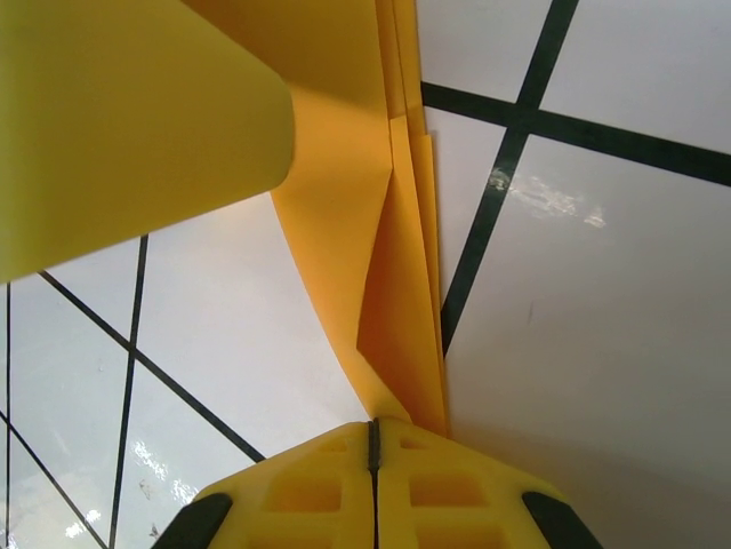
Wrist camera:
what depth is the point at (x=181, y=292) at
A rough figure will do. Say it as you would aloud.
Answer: Five inches.
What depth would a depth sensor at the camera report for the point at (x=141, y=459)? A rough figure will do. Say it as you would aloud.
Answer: Six inches.
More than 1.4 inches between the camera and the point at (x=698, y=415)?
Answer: Yes.
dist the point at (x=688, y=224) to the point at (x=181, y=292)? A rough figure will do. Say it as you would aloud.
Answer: Five inches.
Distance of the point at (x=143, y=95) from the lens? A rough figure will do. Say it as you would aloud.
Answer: Two inches.
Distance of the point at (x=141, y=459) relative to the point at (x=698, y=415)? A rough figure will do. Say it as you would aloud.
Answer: Seven inches.
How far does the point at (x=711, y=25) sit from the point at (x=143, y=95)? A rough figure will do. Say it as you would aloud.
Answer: Three inches.
